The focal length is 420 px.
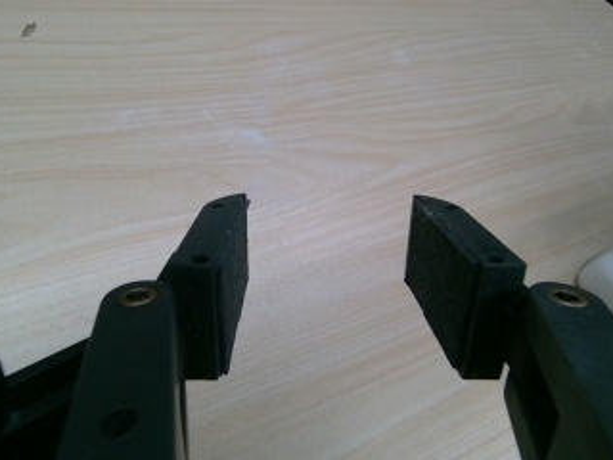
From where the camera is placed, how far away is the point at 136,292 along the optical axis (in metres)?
0.075

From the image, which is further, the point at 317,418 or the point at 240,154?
the point at 240,154

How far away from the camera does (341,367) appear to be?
7.14 inches

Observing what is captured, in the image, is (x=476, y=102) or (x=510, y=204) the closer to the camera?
(x=510, y=204)

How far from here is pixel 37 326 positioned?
6.22 inches

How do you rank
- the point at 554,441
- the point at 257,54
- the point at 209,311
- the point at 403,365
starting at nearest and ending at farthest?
the point at 554,441 → the point at 209,311 → the point at 403,365 → the point at 257,54

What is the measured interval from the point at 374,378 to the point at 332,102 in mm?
181

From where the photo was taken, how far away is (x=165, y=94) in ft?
0.802

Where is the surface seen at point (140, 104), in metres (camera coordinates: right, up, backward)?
(-0.094, 0.071, -0.235)

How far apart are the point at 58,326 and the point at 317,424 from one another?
0.109 m

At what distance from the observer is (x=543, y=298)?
2.90 inches

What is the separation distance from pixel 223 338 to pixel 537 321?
2.30 inches

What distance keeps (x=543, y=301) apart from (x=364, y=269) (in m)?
0.141

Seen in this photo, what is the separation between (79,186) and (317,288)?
12.3 centimetres

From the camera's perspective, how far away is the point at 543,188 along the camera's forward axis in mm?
290

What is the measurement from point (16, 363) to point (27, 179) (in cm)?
8.7

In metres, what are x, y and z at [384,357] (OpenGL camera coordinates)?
(0.035, -0.058, -0.189)

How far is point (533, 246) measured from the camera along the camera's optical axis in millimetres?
256

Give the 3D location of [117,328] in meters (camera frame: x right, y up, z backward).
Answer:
(-0.030, -0.016, -0.065)

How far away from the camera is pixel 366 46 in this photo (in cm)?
33.4

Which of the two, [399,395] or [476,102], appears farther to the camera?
[476,102]

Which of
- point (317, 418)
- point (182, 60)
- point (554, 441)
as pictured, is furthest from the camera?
point (182, 60)

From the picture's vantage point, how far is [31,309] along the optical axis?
0.161 metres
